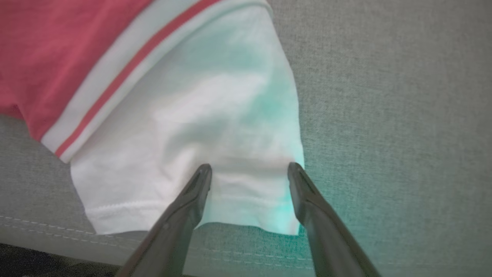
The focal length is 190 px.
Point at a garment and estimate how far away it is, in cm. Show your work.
Position in the image: (183, 101)
Edge pixels: (59, 116), (298, 117)
Size in the image = sqrt((298 - 59)**2 + (117 - 116)**2) = 239 px
Real size ~ 12.0 cm
Distance from the camera = focal length * real size / size in the image = 190 * 12.0 / 239 = 9.5 cm
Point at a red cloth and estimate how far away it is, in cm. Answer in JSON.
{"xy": [59, 33], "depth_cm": 8.4}
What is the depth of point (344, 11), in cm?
11.4
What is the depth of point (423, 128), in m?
0.10
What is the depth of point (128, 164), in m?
0.10
